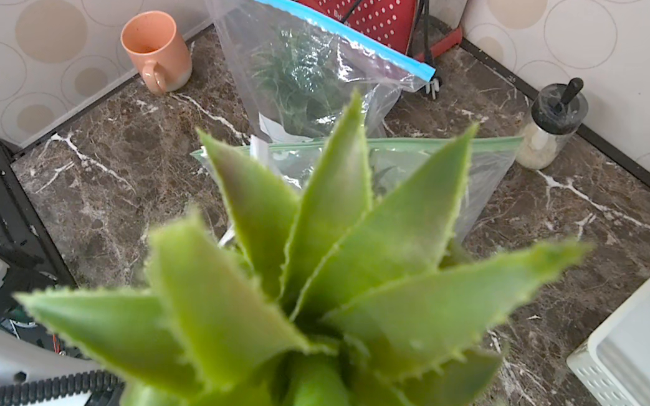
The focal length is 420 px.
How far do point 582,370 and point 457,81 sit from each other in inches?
17.24

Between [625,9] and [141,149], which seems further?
[141,149]

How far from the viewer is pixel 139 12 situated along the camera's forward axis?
2.440 feet

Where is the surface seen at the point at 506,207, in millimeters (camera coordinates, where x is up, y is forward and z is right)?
(-5, 610, 264)

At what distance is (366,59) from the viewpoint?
37.6cm

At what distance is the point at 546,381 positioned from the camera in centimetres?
51.3

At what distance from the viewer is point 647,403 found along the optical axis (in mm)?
496

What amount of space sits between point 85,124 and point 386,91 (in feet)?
1.860

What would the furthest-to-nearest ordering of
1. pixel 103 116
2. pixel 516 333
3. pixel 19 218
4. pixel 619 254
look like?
pixel 103 116 → pixel 19 218 → pixel 619 254 → pixel 516 333

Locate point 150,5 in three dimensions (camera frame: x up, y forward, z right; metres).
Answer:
(0.332, 0.750, -0.316)

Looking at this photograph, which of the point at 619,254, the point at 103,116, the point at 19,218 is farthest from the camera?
the point at 103,116

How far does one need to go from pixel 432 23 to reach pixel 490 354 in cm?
65.5

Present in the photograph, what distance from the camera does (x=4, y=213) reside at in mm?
642

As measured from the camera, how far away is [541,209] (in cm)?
60.5

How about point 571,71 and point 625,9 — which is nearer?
point 625,9

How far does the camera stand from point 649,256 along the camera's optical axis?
57.1cm

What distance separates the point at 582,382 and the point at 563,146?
0.289 m

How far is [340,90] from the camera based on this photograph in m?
0.399

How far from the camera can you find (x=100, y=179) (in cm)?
66.2

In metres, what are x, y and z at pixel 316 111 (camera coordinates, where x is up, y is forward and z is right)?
(0.087, 0.423, -0.008)

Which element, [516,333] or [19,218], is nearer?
[516,333]

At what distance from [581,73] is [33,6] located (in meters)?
0.842
